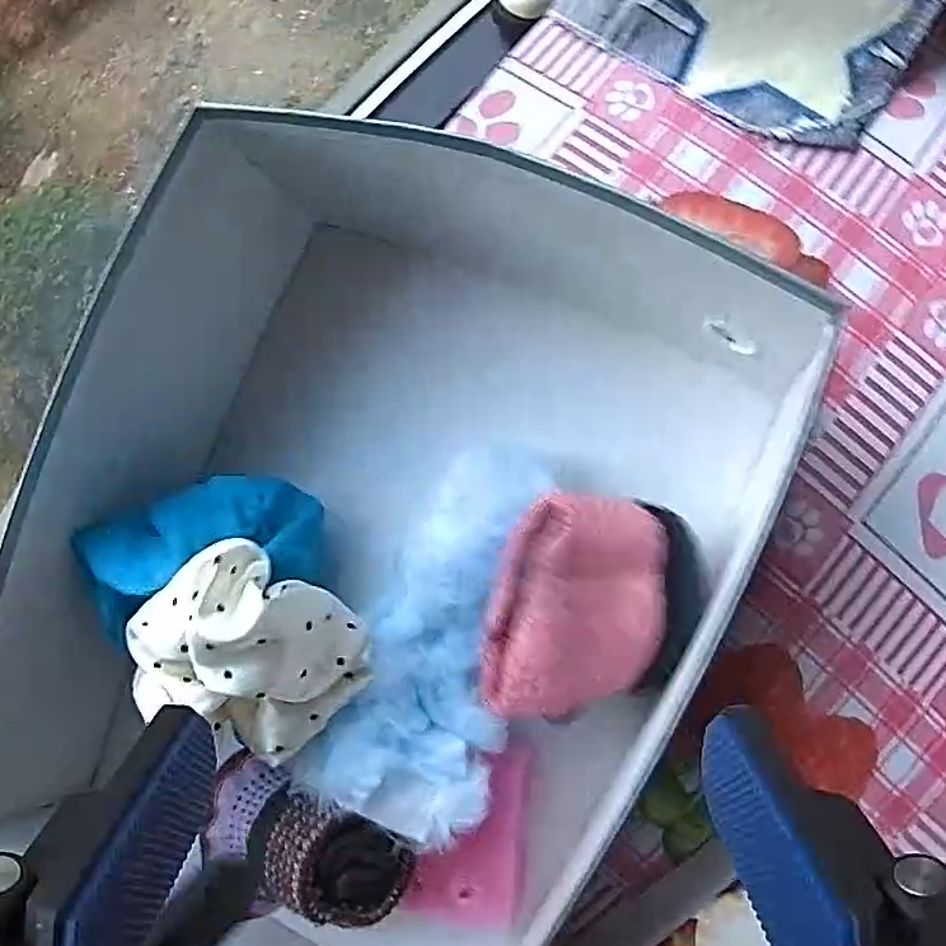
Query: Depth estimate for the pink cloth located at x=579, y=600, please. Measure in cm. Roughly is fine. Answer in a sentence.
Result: Looking through the camera, the pink cloth located at x=579, y=600 is about 21 cm away.
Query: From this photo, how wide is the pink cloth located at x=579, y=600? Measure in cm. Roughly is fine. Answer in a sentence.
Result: For the pink cloth located at x=579, y=600, the width is 5 cm.
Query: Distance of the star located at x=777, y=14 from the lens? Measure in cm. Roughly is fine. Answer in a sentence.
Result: The distance between the lens and the star located at x=777, y=14 is 25 cm.
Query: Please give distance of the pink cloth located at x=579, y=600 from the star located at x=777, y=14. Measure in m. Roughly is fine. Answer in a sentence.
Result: The pink cloth located at x=579, y=600 and the star located at x=777, y=14 sit about 0.24 m from each other.
